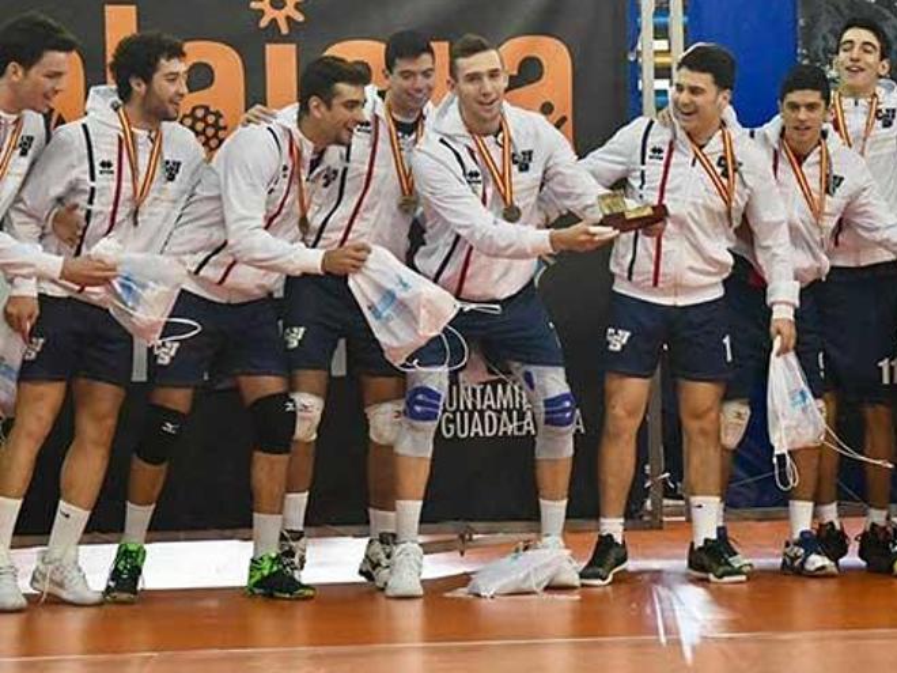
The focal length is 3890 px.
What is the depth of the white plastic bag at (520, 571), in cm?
1340.2
